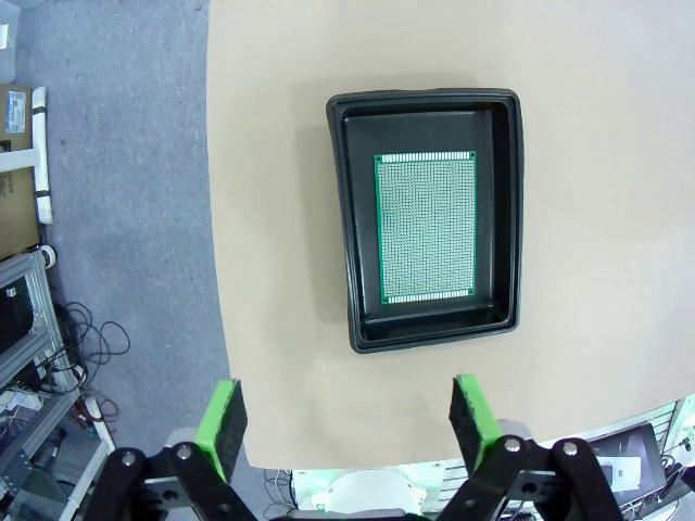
What's the real length of the board, longest dimension?
about 11.9 centimeters
